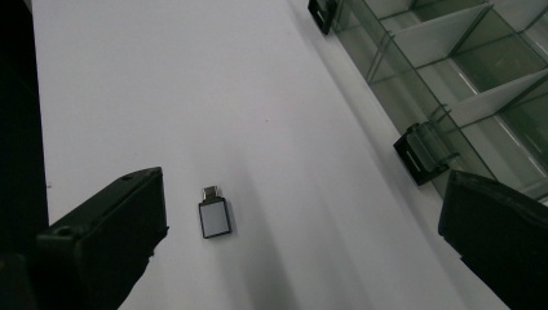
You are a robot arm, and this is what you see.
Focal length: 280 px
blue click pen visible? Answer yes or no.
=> no
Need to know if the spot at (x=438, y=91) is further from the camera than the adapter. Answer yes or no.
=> yes
